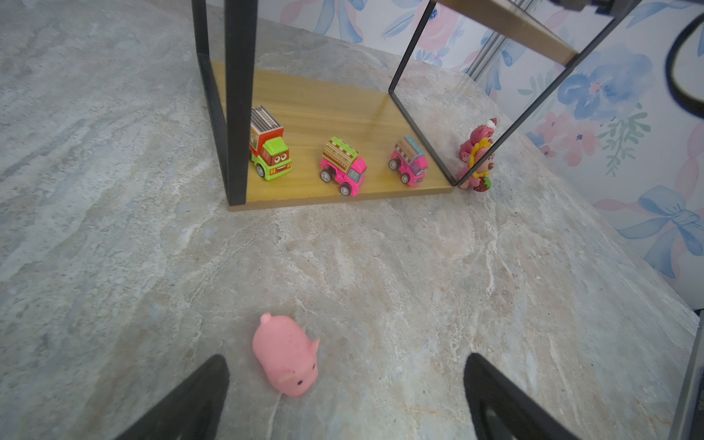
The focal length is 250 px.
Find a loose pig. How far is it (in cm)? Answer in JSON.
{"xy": [287, 354], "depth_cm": 14.6}
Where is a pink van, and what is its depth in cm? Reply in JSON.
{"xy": [409, 161], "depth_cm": 29.0}
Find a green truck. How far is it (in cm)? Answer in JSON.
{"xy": [270, 152], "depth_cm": 20.9}
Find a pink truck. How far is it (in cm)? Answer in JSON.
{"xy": [343, 168], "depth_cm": 23.9}
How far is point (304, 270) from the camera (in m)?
0.206
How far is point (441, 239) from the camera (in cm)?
29.2
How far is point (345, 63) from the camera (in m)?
0.450
